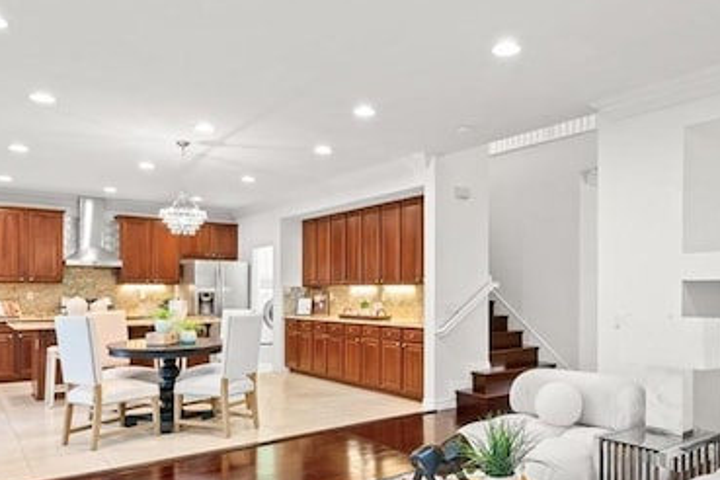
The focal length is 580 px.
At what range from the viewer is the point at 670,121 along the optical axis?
13.1 ft

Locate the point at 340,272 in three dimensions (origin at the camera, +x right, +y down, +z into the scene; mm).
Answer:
(-247, 484, 8413)

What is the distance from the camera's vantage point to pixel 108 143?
20.0 ft

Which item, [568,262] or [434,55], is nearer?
[434,55]

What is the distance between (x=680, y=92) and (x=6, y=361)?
28.6ft

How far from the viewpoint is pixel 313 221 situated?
918cm

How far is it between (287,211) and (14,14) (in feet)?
19.4

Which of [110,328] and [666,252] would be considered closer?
[666,252]

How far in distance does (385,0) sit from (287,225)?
21.8 feet

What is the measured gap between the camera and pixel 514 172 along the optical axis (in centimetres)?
803

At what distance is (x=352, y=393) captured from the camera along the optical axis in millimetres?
7201

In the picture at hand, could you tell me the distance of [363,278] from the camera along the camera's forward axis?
7.92 m

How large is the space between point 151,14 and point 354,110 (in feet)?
6.19

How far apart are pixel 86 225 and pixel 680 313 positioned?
8.27m

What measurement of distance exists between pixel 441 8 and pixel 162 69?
1.94 m

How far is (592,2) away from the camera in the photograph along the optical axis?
298 cm

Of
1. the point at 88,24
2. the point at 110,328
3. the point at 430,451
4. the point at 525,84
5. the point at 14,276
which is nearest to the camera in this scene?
the point at 430,451

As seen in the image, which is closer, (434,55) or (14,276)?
(434,55)

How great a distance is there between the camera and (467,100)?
454cm

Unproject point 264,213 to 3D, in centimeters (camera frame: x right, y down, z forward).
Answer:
(-154, -40, 995)

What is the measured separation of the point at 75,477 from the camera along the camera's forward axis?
13.4 feet

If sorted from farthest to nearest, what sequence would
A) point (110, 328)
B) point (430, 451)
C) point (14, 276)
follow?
point (14, 276), point (110, 328), point (430, 451)

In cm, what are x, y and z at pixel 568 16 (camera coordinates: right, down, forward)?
(112, -118, 313)
